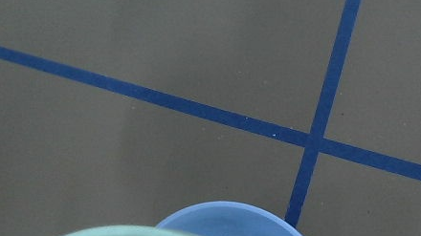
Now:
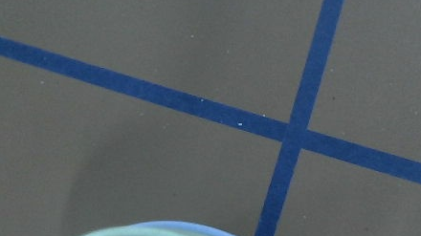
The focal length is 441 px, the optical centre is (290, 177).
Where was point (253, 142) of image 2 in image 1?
[283, 148]
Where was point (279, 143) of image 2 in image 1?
[303, 148]
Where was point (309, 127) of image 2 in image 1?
[325, 136]
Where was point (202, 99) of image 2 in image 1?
[246, 117]
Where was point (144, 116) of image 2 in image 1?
[205, 130]
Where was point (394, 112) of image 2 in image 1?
[388, 123]
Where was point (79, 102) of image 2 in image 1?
[159, 121]
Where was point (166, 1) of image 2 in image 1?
[221, 46]
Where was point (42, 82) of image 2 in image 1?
[132, 107]
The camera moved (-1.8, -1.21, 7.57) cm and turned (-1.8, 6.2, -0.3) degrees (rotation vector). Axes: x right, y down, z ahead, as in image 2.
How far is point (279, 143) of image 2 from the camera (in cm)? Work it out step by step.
Match in image 1: (303, 148)
Lens distortion: small
With the camera's turn undone = (303, 148) rotated by (1.8, -6.2, 0.3) degrees = (255, 134)
Shift in x = 255 - 279 = -24 px
Pixels from centre = 255 - 290 = -35 px
Depth = (focal length · move right - pixels from centre · move ahead) / shift = (441 · (-1.8) - (-35) · 7.57) / (-24) = (-793.8 - (-264.95)) / (-24) = -528.85 / (-24) = 22.0 cm
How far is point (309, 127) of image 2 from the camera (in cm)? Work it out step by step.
Match in image 1: (325, 136)
Lens distortion: small
With the camera's turn undone = (325, 136) rotated by (1.8, -6.2, 0.3) degrees = (277, 122)
Shift in x = 277 - 309 = -32 px
Pixels from centre = 277 - 290 = -13 px
Depth = (focal length · move right - pixels from centre · move ahead) / shift = (441 · (-1.8) - (-13) · 7.57) / (-32) = (-793.8 - (-98.41)) / (-32) = -695.39 / (-32) = 21.7 cm
